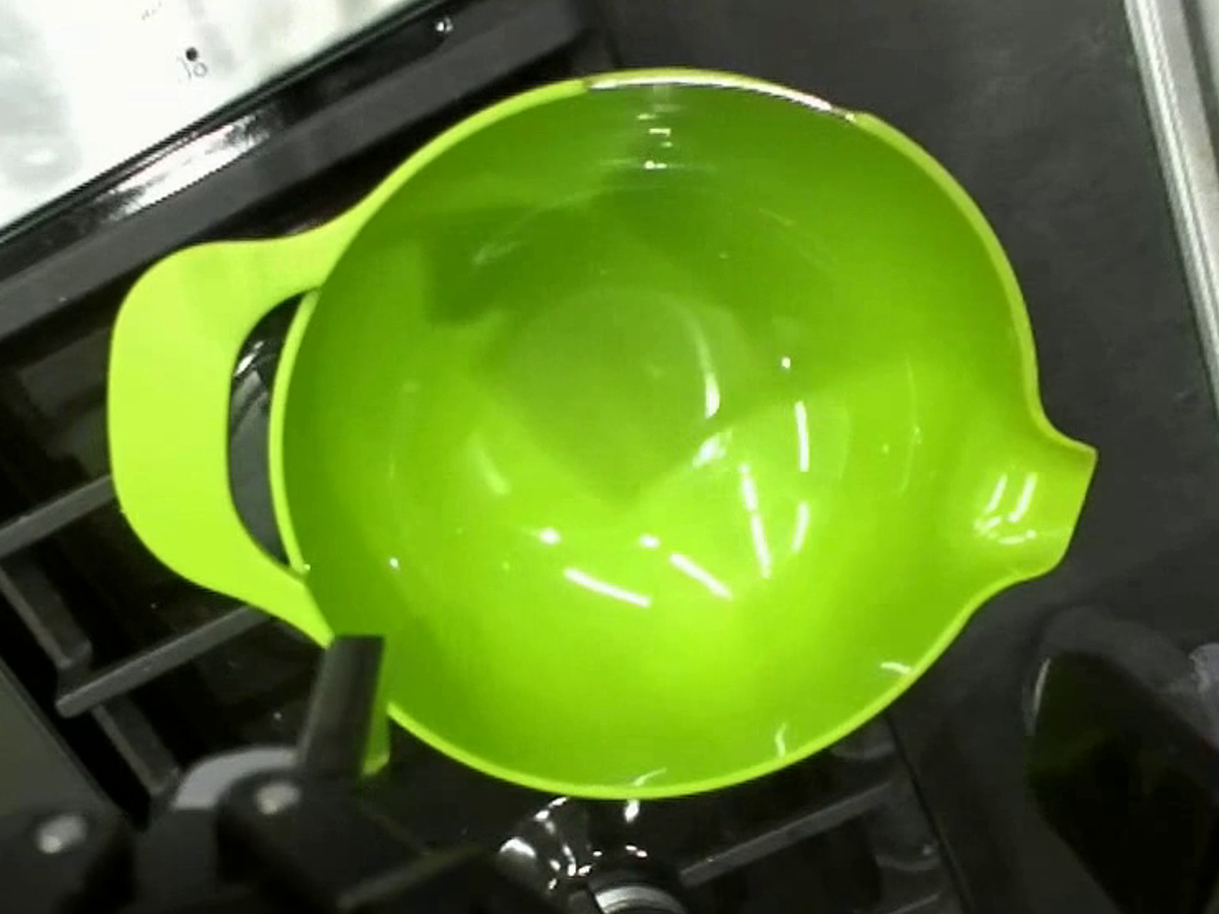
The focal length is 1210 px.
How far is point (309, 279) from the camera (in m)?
0.279
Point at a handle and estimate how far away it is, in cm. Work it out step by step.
Position in the image: (169, 416)
Opposite edges: (213, 590), (239, 241)
Size in the image = √((239 - 213)² + (590 - 241)²) = 350 px
True size ≈ 8.6 cm
Distance from the camera = focal length · true size / size in the image = 1210 · 8.6 / 350 = 29.7 cm
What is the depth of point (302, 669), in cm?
44.8
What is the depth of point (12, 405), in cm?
41.7
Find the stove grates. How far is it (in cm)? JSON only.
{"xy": [157, 655], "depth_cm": 42.1}
